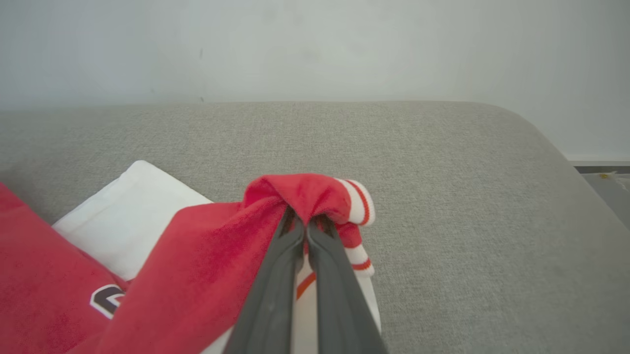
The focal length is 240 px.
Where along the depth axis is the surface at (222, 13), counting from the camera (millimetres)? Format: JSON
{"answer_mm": 380}
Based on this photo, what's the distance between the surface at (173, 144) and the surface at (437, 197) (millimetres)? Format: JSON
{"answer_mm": 272}
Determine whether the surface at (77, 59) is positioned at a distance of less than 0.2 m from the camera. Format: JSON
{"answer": false}
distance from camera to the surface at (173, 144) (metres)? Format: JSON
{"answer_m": 0.253}
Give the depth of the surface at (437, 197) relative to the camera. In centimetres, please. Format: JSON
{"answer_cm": 21.9}
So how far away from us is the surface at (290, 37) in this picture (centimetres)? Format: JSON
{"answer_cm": 41.3}
